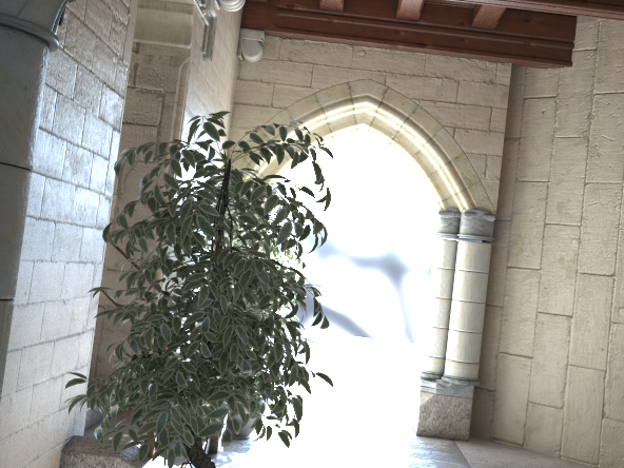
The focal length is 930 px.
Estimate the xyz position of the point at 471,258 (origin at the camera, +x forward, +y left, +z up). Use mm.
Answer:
(7138, -1229, -190)

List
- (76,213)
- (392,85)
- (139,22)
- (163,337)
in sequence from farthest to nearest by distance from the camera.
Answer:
(392,85), (139,22), (76,213), (163,337)

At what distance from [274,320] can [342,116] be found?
4630 millimetres

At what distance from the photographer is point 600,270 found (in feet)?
22.0

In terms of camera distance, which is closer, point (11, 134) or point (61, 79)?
point (11, 134)

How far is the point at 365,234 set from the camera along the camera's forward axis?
29.7 feet

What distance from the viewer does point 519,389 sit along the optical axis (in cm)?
711

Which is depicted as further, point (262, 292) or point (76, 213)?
point (76, 213)

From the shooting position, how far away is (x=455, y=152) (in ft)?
23.6

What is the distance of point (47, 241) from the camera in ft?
10.2

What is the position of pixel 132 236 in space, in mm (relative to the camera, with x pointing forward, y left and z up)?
(2792, 530, -7)

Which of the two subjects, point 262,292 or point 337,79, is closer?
point 262,292

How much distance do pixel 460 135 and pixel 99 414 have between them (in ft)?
12.3

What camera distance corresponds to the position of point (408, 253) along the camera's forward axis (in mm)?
9051

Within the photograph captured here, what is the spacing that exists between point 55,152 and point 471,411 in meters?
5.10

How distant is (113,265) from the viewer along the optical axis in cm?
519

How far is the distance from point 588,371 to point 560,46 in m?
2.47

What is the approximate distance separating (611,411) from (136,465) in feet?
13.4

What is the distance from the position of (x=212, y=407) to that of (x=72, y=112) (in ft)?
3.63

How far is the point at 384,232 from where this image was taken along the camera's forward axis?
9.06m

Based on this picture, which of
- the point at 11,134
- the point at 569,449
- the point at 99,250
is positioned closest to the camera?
the point at 11,134

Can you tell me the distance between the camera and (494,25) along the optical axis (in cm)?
699

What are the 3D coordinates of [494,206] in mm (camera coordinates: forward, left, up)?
(7178, -1418, 217)
